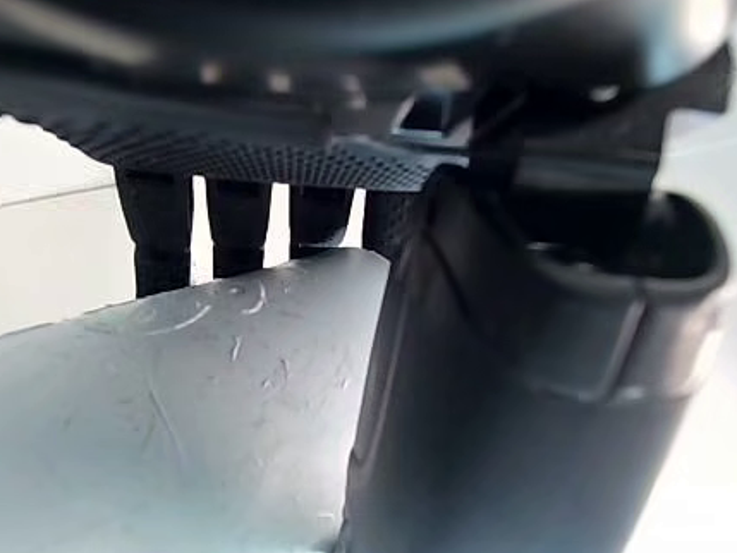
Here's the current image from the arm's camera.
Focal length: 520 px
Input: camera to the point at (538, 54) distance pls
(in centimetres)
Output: Looks like 5.4 cm.
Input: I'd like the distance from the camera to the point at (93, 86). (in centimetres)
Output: 5.2 cm from the camera.
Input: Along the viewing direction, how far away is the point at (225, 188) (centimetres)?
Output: Roughly 11.5 cm from the viewpoint.
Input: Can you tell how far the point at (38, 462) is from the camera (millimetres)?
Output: It's about 75 mm away.
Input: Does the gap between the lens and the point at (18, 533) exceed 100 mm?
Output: no
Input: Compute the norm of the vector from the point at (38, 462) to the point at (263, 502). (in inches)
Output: Close to 1.4 in.
